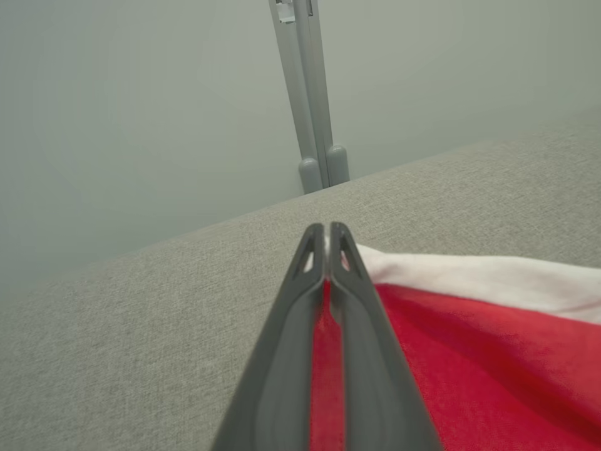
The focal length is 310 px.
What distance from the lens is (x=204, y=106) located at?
0.476 m

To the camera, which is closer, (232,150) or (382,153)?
(232,150)

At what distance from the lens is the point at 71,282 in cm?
25.1

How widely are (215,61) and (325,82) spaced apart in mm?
181

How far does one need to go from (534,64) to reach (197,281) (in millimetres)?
769

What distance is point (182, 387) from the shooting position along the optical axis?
0.533 ft

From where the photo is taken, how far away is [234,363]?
167 millimetres

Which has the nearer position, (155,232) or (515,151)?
(515,151)

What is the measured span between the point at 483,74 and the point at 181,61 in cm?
55.8

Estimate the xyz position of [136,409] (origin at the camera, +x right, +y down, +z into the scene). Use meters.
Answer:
(-0.083, 0.093, 0.158)

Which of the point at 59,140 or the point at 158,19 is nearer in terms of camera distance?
the point at 158,19

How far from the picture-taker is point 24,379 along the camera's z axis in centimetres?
18.3

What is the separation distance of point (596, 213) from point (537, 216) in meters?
0.043

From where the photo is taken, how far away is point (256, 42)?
44.1 centimetres

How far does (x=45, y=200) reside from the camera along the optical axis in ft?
1.626

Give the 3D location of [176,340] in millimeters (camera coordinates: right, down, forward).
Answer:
(-73, 68, 185)

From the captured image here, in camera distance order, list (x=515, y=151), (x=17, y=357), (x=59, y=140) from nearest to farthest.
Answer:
(x=17, y=357)
(x=515, y=151)
(x=59, y=140)

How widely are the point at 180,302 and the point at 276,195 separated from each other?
1.355ft

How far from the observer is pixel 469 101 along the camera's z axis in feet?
1.984

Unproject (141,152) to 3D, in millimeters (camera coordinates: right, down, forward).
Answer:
(-252, -116, 492)

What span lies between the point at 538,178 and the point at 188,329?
0.972ft

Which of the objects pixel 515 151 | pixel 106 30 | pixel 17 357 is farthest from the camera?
pixel 106 30

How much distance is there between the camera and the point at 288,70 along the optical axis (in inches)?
18.85
